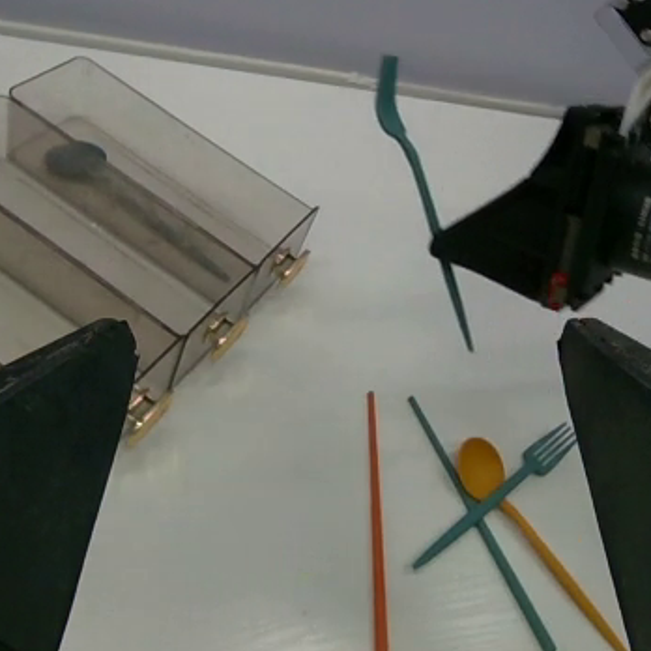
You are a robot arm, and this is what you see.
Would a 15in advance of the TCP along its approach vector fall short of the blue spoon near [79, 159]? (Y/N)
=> N
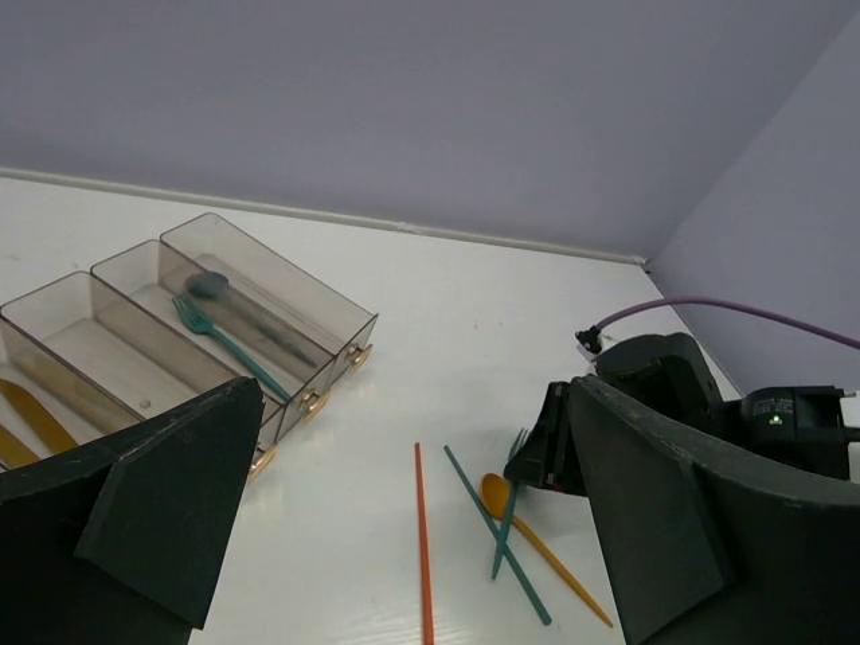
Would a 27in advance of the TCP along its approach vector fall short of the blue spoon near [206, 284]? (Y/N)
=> N
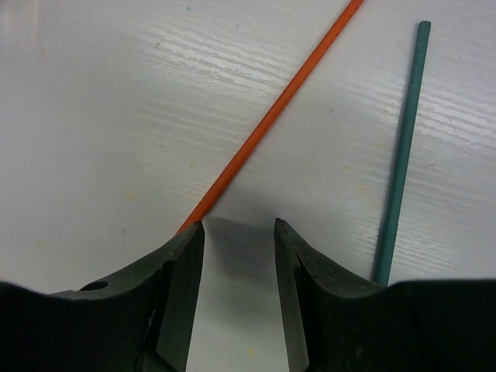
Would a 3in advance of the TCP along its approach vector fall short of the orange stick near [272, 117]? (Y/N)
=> N
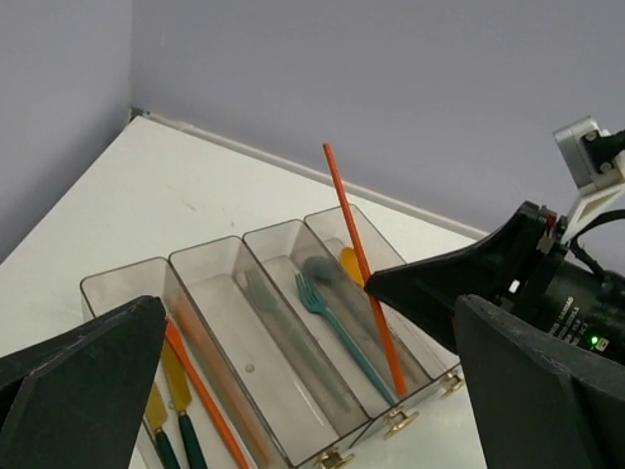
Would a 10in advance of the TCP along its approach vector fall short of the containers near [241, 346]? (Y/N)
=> N
